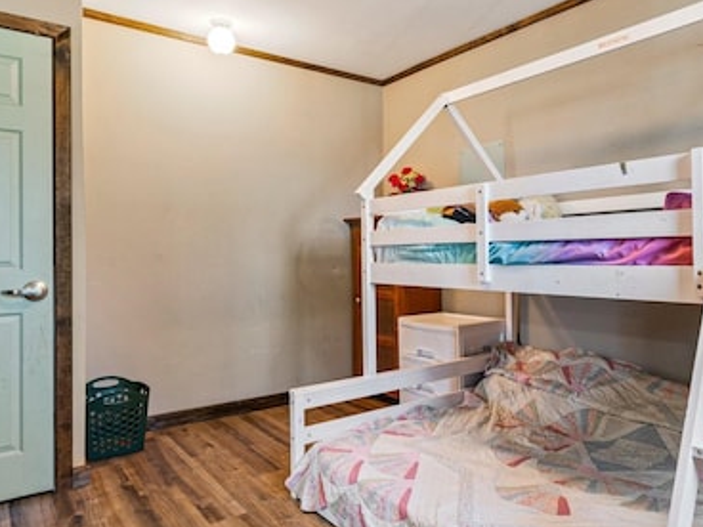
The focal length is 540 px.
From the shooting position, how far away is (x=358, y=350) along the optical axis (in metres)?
3.87

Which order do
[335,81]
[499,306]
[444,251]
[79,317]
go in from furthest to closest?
[335,81], [499,306], [79,317], [444,251]

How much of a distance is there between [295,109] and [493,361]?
221cm

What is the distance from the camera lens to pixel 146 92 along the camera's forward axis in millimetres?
3331

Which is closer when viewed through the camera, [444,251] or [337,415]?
[444,251]

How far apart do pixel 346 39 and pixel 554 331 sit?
7.23 feet

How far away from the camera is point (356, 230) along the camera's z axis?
3875 millimetres

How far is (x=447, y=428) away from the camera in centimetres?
241

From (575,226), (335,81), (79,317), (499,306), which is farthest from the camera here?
(335,81)

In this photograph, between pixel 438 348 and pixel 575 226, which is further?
pixel 438 348

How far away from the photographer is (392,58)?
148 inches

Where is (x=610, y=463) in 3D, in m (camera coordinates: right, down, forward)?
(0.99, 0.76, 1.96)

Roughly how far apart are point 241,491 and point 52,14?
2252 millimetres

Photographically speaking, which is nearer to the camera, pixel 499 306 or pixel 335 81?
pixel 499 306

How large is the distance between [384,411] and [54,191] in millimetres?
1765

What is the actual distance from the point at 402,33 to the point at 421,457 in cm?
250

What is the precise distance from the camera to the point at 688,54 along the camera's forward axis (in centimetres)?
225

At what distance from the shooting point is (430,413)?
262 centimetres

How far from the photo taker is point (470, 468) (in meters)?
2.00

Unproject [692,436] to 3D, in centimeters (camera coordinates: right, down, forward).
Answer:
(77, 39, 114)

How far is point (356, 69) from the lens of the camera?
4.01m

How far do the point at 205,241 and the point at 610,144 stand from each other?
2.45 meters

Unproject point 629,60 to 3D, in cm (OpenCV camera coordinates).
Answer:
(137, -100, 249)
